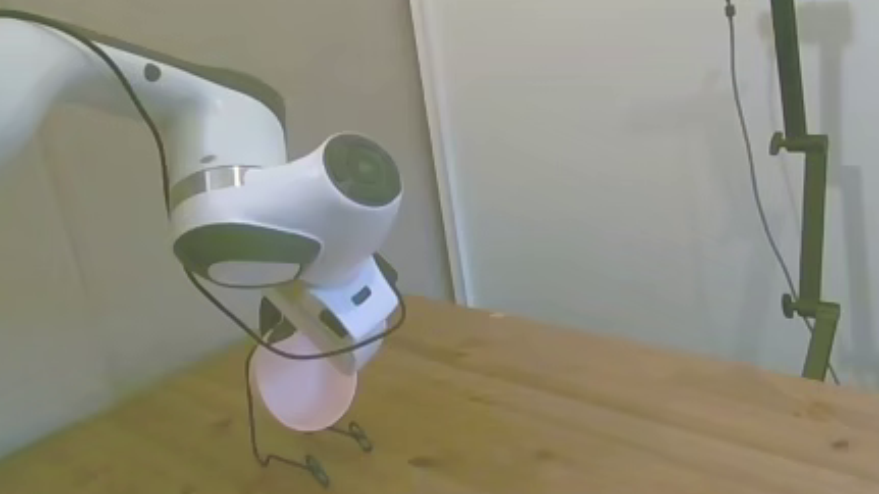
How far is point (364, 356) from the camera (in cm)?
76.1
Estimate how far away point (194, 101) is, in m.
0.64
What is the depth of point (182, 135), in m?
0.64
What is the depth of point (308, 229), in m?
0.62
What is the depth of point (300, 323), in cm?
78.9
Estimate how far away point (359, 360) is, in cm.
75.8
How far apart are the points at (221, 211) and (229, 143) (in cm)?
6.0
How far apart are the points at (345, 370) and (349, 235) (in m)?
0.20
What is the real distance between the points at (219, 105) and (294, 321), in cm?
25.0
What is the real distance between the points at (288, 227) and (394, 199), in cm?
8.5
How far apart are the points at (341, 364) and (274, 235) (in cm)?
21.9
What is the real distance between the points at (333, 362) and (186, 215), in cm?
25.2
